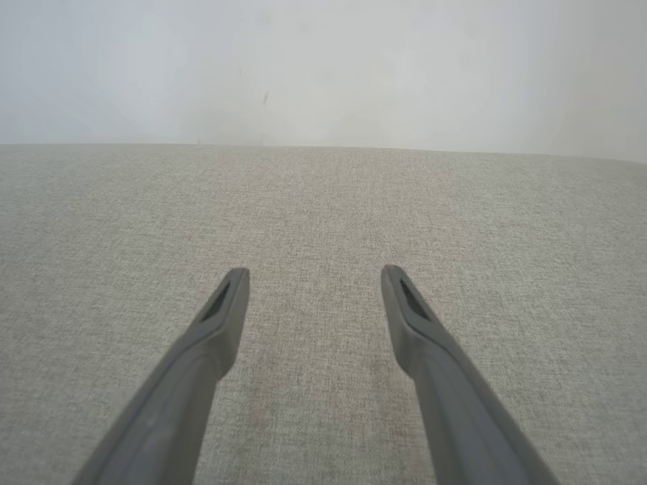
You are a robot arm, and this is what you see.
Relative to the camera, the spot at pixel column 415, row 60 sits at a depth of 0.45 meters.
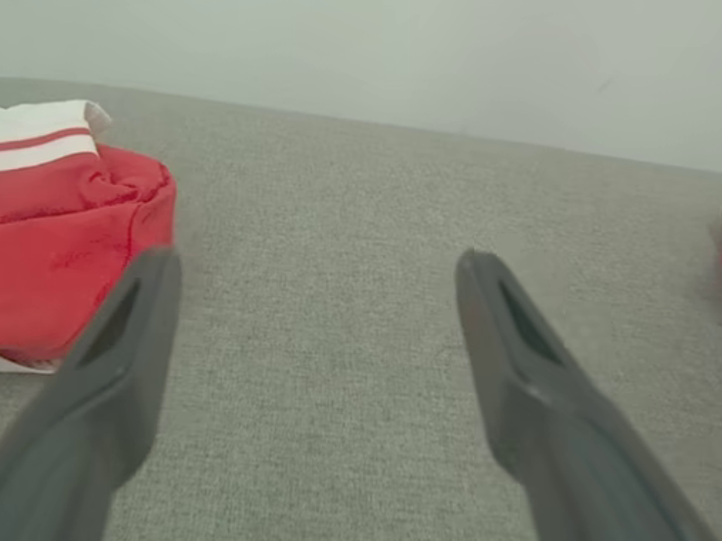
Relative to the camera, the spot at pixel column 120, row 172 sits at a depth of 0.28 meters.
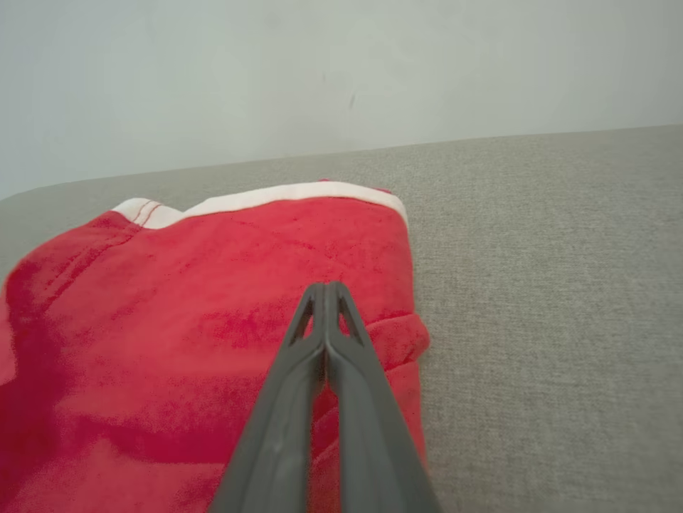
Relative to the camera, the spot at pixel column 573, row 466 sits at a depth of 0.11 meters.
